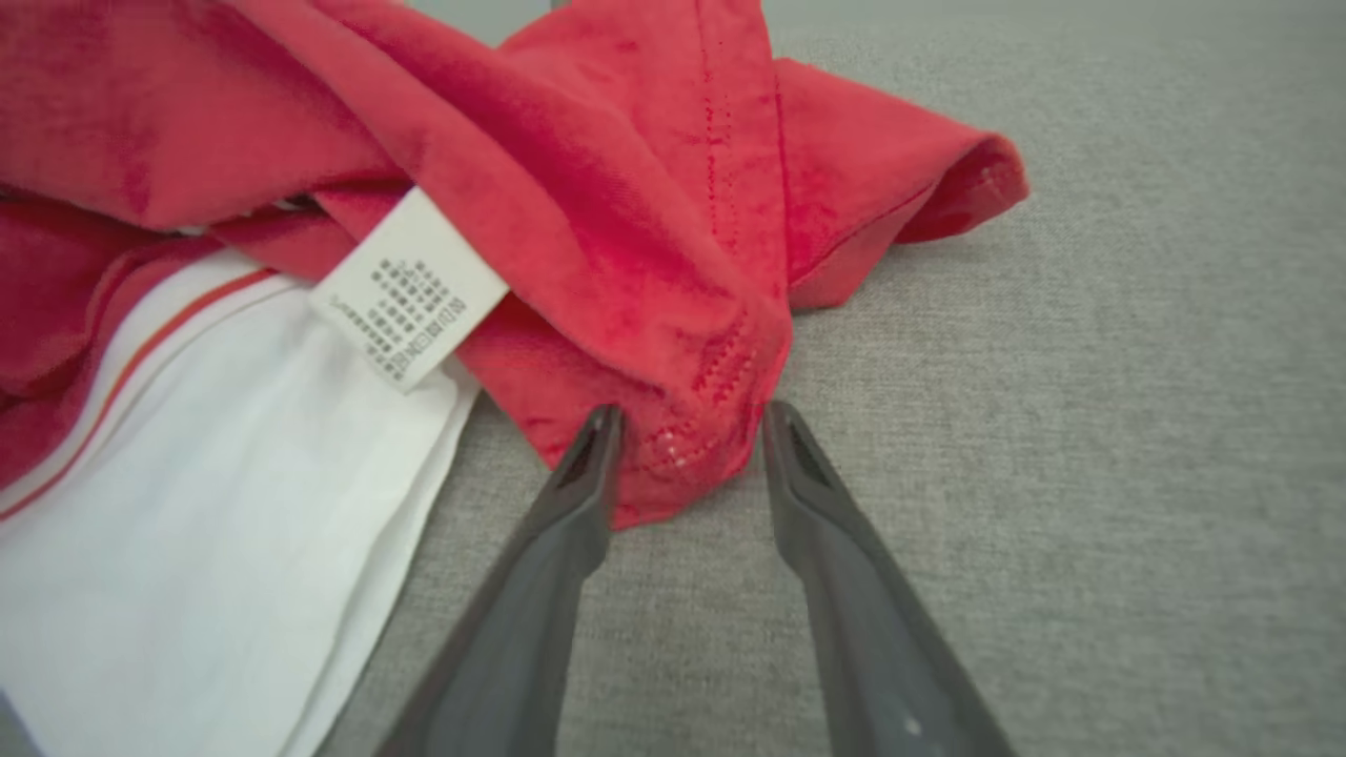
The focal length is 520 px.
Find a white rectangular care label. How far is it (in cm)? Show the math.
Pixel: (409, 289)
Edges: (355, 346), (464, 238)
Size in the image = sqrt((464 - 355)^2 + (346 - 238)^2) = 153 px
Real size ≈ 3.0 cm
Distance from the camera = focal length * real size / size in the image = 520 * 3.0 / 153 = 10.2 cm
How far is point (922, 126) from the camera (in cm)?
10.9
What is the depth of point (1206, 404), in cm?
10.3
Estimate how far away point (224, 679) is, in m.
0.097
